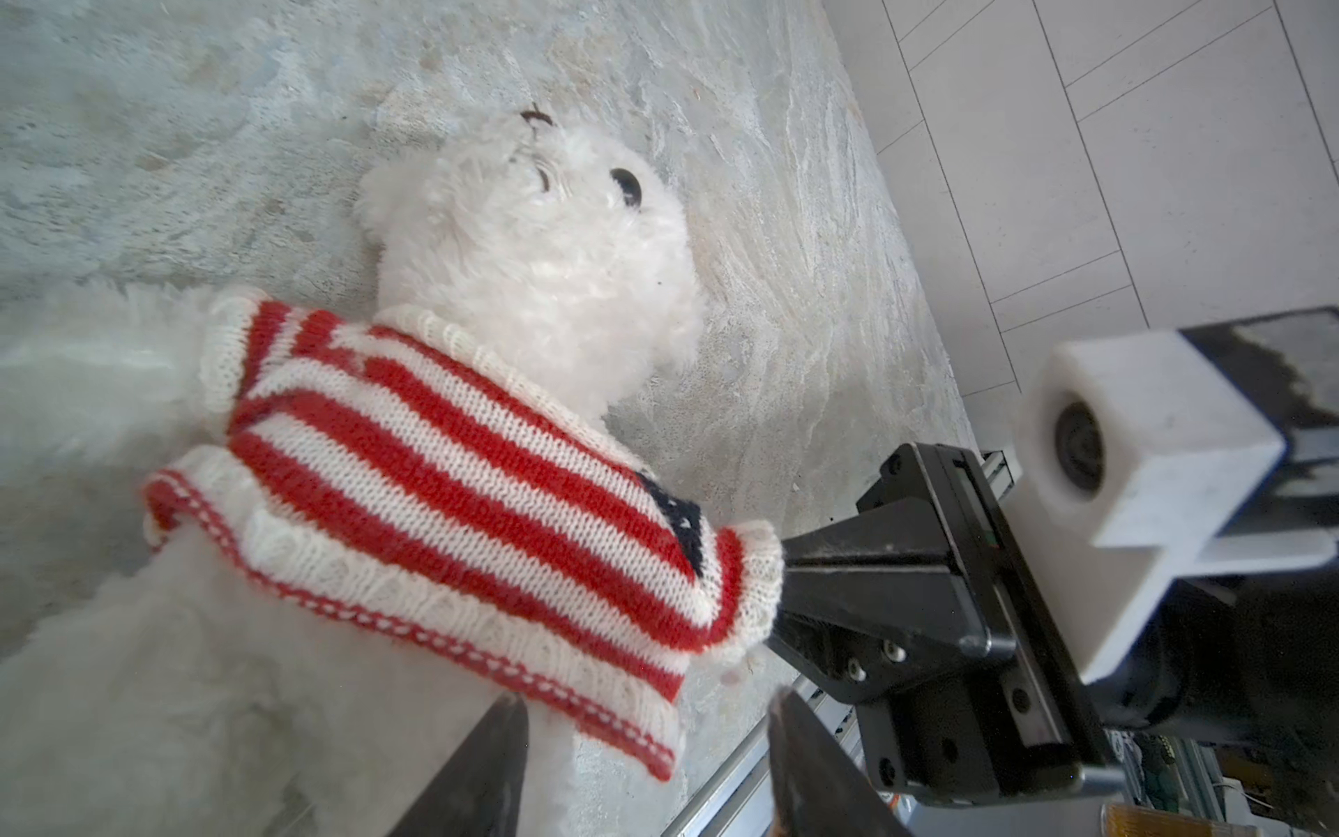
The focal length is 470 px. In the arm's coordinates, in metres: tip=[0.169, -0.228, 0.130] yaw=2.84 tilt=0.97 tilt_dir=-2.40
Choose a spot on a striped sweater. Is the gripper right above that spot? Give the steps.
Striped sweater: pixel (411, 495)
Spot straight below the gripper: (578, 700)
Gap right in the image ≈ -0.041 m
Gap up in the image ≈ 0.045 m
Image right, in the arm's axes = (cos(yaw), sin(yaw)) = (cos(2.84), sin(2.84)) = (-0.955, 0.297)
Image up, in the arm's axes = (-sin(yaw), cos(yaw)) = (-0.297, -0.955)
Move = gap right × image right + gap up × image up = -0.041 × (-0.955, 0.297) + 0.045 × (-0.297, -0.955) = (0.026, -0.055) m
Goal = tip + move = (0.169, -0.228) + (0.026, -0.055) = (0.195, -0.283) m
Distance to move = √(0.026² + (-0.055)²) = 0.061 m
Lined up (within 0.02 m)? 0.061 ≥ 0.02, so no
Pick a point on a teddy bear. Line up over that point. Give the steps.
Teddy bear: pixel (415, 545)
Spot straight below the gripper: (578, 700)
Gap right in the image ≈ -0.039 m
Gap up in the image ≈ 0.034 m
Image right, in the arm's axes = (cos(yaw), sin(yaw)) = (cos(2.84), sin(2.84)) = (-0.955, 0.297)
Image up, in the arm's axes = (-sin(yaw), cos(yaw)) = (-0.297, -0.955)
Move = gap right × image right + gap up × image up = -0.039 × (-0.955, 0.297) + 0.034 × (-0.297, -0.955) = (0.027, -0.044) m
Goal = tip + move = (0.169, -0.228) + (0.027, -0.044) = (0.196, -0.272) m
Distance to move = √(0.027² + (-0.044)²) = 0.052 m
Lined up before the move (within 0.02 m)? 0.052 ≥ 0.02, so no
